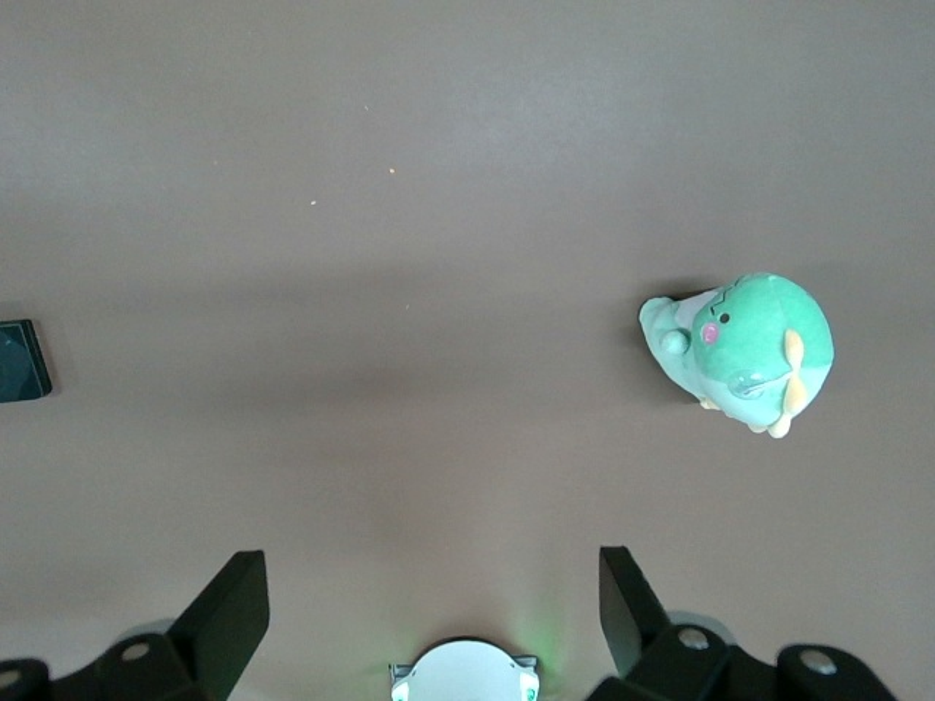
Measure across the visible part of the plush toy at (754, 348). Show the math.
Actual size: about 13.7 cm
Opposite edges: (689, 298), (814, 395)
Size in the image = sqrt((814 - 689)^2 + (395 - 298)^2) = 158 px
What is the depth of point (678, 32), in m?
0.517
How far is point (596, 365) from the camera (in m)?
0.608
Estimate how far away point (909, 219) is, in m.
0.571
